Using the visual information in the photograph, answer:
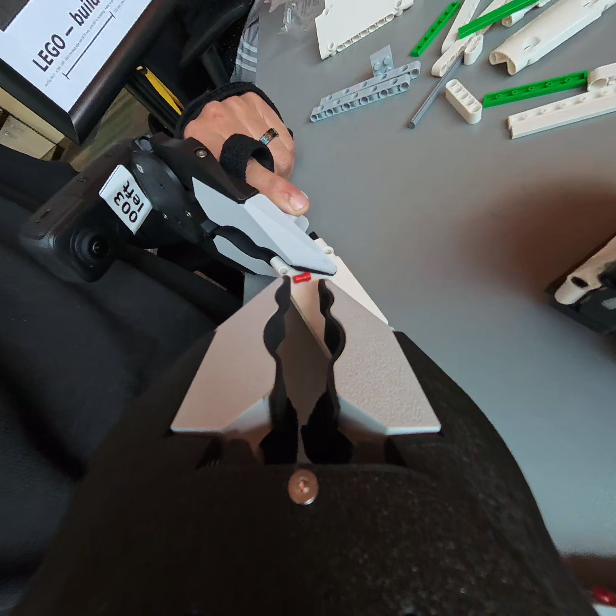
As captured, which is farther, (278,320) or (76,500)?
(278,320)

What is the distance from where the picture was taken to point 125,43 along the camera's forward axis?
335 millimetres

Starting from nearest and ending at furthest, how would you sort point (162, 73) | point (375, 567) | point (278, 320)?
1. point (375, 567)
2. point (278, 320)
3. point (162, 73)

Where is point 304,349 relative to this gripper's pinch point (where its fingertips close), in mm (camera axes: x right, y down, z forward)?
(-1, 43, 23)

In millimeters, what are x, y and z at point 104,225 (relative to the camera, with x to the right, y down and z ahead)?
(-133, -54, 169)

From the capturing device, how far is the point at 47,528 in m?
0.156

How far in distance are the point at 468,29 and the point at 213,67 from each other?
826 mm

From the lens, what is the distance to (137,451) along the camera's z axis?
5.9 cm

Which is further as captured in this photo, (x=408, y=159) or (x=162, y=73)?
(x=162, y=73)

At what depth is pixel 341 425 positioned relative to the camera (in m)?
0.073

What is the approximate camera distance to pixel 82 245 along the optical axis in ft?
0.516

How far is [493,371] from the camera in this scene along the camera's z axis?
124mm

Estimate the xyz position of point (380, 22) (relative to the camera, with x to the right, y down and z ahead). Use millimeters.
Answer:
(67, -265, 241)

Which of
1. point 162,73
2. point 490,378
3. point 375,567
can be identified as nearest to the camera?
point 375,567

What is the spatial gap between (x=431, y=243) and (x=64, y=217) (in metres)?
0.215

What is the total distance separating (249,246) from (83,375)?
0.158 m

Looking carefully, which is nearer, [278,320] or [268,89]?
[278,320]

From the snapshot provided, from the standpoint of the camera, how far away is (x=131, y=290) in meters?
0.247

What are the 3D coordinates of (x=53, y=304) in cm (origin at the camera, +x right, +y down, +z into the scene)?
(-19.3, -0.3, 19.6)

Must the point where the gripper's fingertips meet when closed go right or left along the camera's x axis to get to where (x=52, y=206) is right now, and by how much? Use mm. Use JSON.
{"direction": "left", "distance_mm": 150}

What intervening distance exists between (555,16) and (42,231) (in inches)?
12.66

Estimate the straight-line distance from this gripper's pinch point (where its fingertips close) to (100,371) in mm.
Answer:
178

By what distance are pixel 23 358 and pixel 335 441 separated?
217mm

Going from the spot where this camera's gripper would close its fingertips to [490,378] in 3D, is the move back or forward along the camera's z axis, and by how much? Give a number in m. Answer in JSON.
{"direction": "back", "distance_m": 0.029}

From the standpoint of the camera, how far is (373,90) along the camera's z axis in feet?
0.693

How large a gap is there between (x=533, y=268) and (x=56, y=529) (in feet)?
1.017

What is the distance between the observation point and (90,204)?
15.8 centimetres
